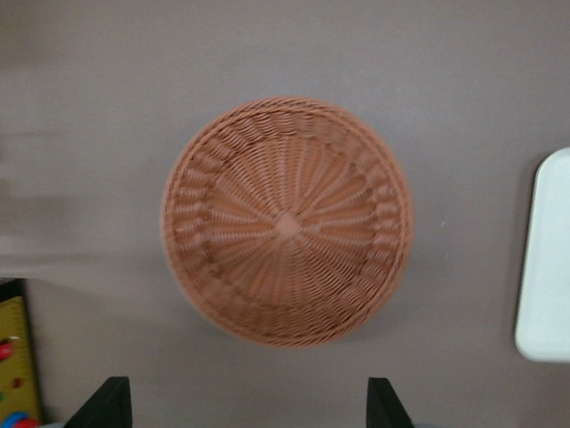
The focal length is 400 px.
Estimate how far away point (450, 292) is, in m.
0.52
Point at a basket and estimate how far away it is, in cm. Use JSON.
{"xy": [287, 212], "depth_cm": 51.0}
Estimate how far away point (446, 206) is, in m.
0.50
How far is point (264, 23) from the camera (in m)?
0.48
